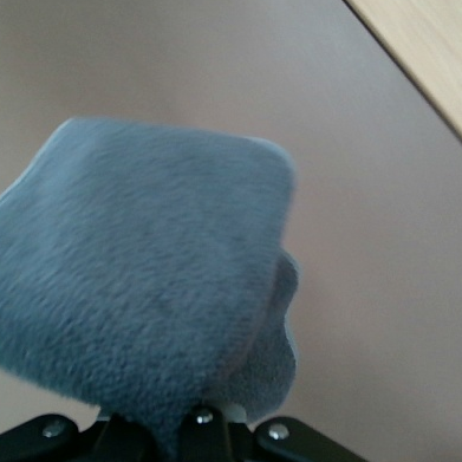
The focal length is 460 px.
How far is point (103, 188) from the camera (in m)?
0.13
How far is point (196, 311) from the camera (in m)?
0.12
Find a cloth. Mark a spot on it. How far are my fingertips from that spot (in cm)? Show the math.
Where the fingertips would meet: at (181, 382), depth ≈ 16.4 cm
Cloth: at (127, 273), depth ≈ 12.1 cm
Forward = object depth − fingertip depth = 12.1 − 16.4 = -4.3 cm
Right of the fingertips ≈ -1.2 cm
Down from the fingertips ≈ -4.4 cm
Distance = √(forward² + right² + down²) = √((-4.3)² + (-1.2)² + (-4.4)²) = 6.3 cm
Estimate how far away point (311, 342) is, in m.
0.43
